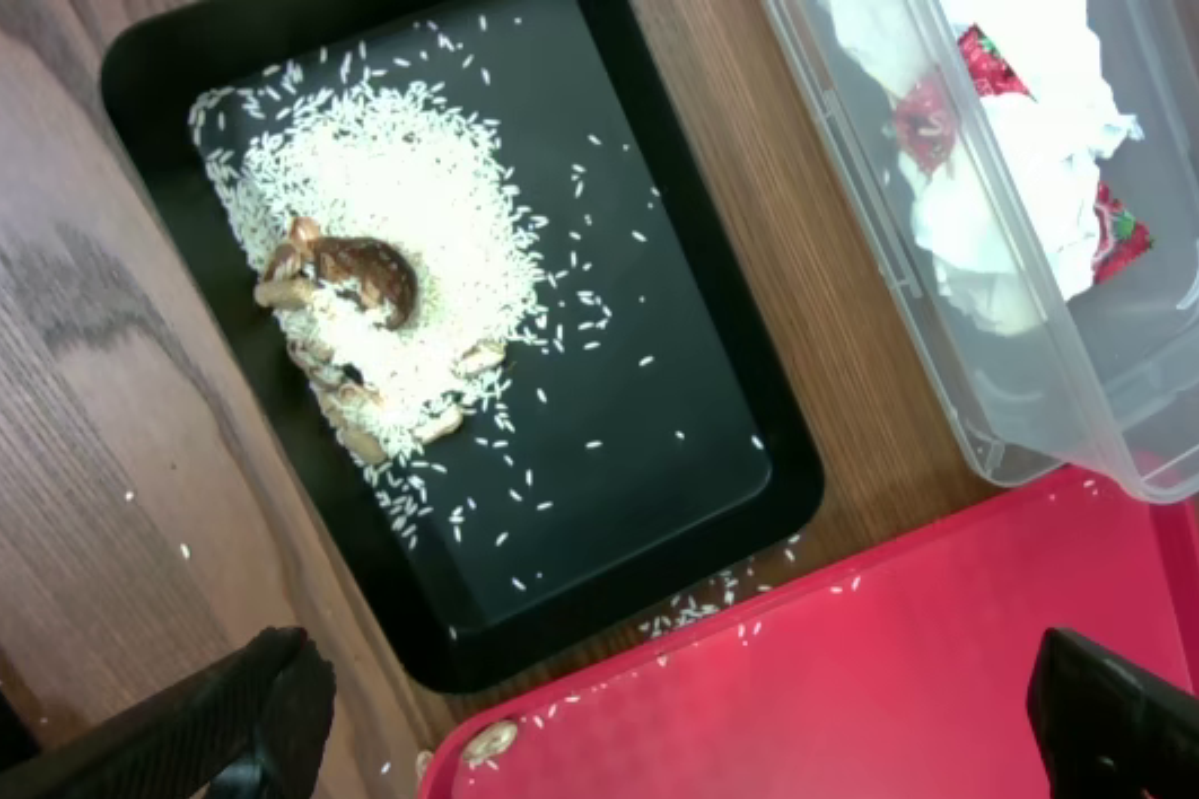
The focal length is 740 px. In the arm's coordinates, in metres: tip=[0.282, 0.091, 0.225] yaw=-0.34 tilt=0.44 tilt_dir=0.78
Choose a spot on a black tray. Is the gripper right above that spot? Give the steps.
Black tray: at (671, 506)
Where the gripper would land: (570, 447)
Offset right in the image ≈ 0.046 m
Offset up in the image ≈ -0.028 m
Image right, in the arm's axes = (cos(yaw), sin(yaw)) = (cos(-0.34), sin(-0.34)) = (0.943, -0.333)
Image up, in the arm's axes = (-sin(yaw), cos(yaw)) = (0.333, 0.943)
Move = offset right × image right + offset up × image up = 0.046 × (0.943, -0.333) + (-0.028) × (0.333, 0.943) = (0.034, -0.042) m
New position = tip + move = (0.282, 0.091) + (0.034, -0.042) = (0.316, 0.049) m
Distance to move = √(0.034² + (-0.042)²) = 0.054 m
Lined up (within 0.02 m)? 0.054 ≥ 0.02, so no
